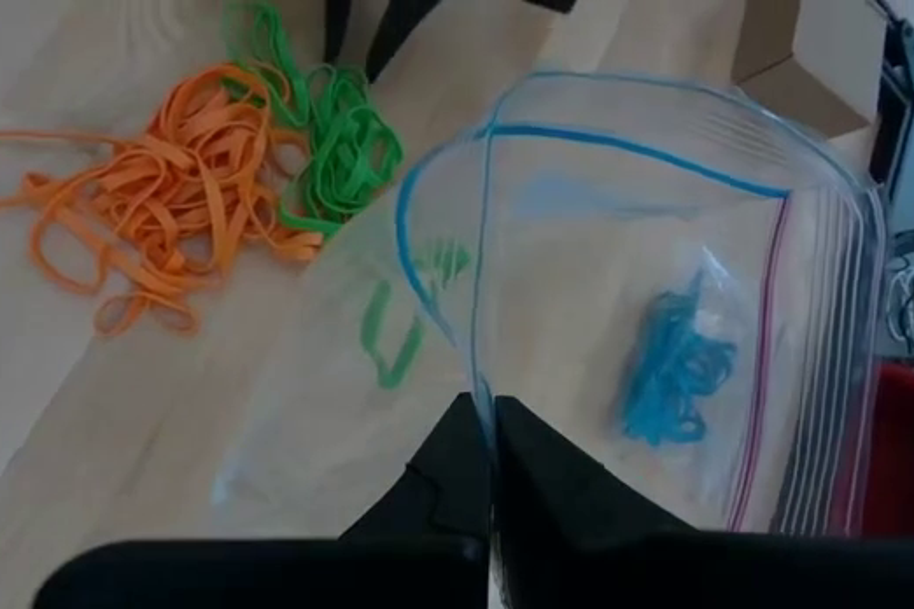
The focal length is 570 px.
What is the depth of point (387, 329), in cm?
31.6
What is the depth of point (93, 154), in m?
0.260
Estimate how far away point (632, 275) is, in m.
0.400
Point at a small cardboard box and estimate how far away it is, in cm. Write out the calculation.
Location: (813, 41)
Endpoints: (736, 57), (879, 72)
Apparent size = √((879 − 736)² + (72 − 57)²) = 144 px
Real size ≈ 11.9 cm
Depth = focal length × real size / apparent size = 570 × 11.9 / 144 = 47.1 cm
